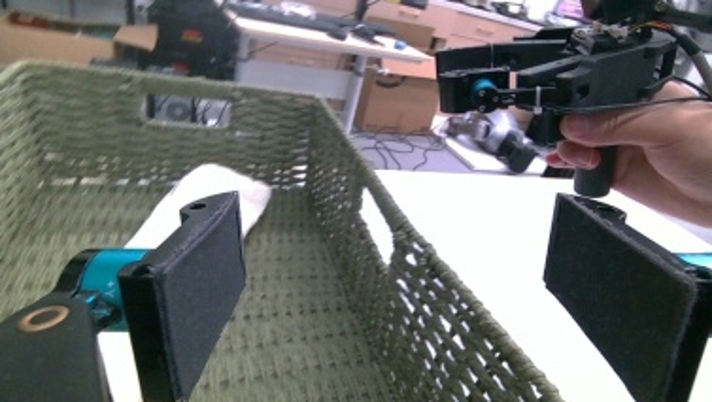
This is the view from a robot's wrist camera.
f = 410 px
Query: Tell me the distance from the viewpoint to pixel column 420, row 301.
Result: 23.6 cm
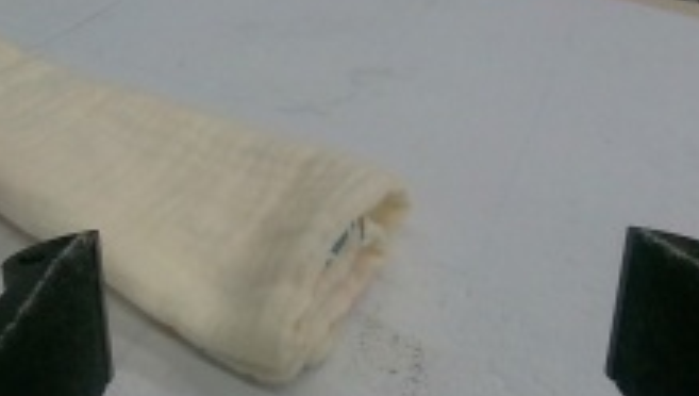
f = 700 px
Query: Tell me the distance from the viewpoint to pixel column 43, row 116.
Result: 22.5 cm
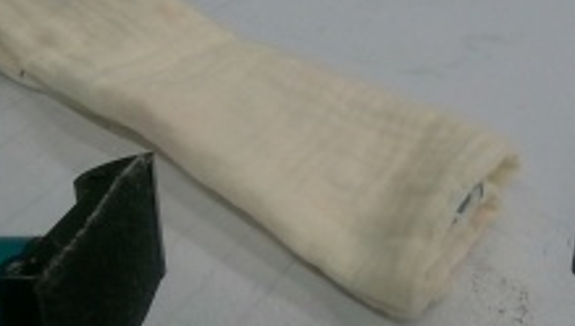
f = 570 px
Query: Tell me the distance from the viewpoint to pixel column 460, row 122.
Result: 20.2 cm
